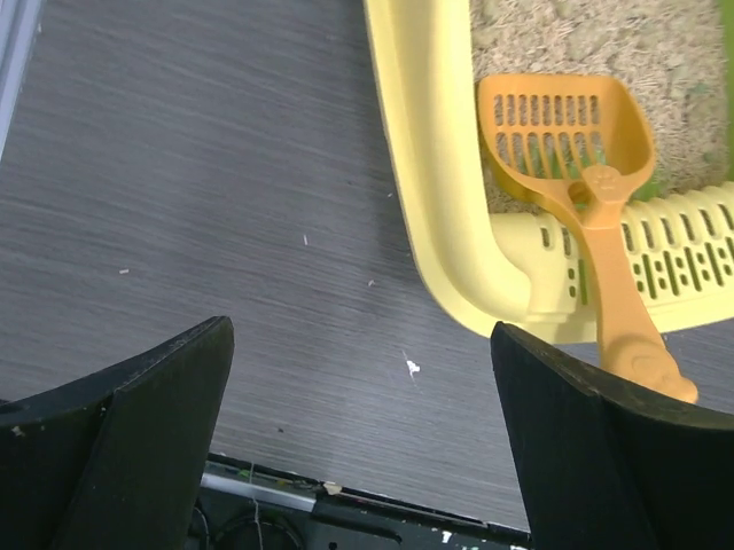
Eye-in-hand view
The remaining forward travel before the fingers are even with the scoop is 7.6 inches.
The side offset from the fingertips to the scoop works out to 5.6 inches to the right.
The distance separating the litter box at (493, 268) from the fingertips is 4.1 inches.
